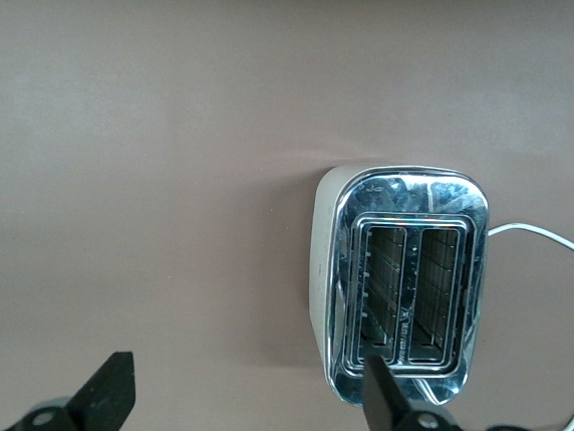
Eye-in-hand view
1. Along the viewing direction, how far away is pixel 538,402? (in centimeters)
60.3 centimeters
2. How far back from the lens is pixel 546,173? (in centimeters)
55.0 centimeters
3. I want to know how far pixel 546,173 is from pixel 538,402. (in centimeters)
35.5 centimeters
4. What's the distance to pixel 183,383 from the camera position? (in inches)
22.4 inches
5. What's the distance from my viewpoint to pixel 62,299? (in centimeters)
54.2 centimeters
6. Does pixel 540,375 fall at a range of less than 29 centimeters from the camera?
no
